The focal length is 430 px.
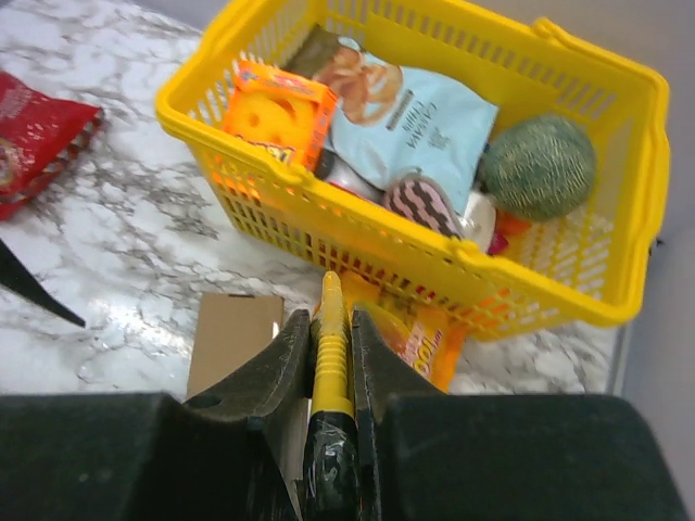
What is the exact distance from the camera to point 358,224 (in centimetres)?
39.9

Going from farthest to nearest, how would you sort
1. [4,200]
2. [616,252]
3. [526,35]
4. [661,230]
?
[661,230] > [4,200] > [526,35] > [616,252]

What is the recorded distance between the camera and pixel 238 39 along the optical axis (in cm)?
43.0

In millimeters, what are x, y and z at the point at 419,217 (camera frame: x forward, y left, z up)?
(446, -72, 47)

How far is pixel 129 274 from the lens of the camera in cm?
54.8

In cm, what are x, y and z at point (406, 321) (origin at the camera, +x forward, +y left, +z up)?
(48.9, -6.4, -6.8)

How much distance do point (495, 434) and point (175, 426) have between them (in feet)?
0.093

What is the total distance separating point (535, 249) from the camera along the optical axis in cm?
55.4

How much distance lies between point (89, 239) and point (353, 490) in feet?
1.971

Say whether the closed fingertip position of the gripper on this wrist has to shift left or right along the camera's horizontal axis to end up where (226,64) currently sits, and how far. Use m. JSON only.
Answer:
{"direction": "left", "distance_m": 0.119}

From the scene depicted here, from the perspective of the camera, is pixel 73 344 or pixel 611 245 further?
pixel 73 344

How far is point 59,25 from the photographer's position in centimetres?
71.0

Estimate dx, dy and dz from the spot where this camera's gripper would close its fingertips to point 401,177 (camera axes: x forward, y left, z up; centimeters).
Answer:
(30.8, -6.0, 11.1)

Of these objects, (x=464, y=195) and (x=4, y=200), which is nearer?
(x=464, y=195)

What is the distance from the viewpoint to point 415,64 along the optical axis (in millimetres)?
557

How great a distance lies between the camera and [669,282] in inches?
24.15

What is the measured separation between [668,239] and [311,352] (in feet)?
2.462

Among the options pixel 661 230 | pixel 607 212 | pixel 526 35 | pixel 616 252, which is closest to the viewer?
pixel 616 252

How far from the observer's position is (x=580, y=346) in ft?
1.899

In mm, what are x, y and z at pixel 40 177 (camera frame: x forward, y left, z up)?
(557, 410, 113)

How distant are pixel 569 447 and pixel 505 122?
23.80 inches

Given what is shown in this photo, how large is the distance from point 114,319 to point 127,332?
0.024 meters

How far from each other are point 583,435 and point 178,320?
554 millimetres

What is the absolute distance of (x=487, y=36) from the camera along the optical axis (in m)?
0.496

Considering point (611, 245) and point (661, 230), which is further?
point (661, 230)

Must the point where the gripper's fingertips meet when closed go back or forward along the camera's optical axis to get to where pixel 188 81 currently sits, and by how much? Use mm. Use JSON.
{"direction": "forward", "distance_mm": 238}

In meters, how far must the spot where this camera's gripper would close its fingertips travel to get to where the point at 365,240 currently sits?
0.280
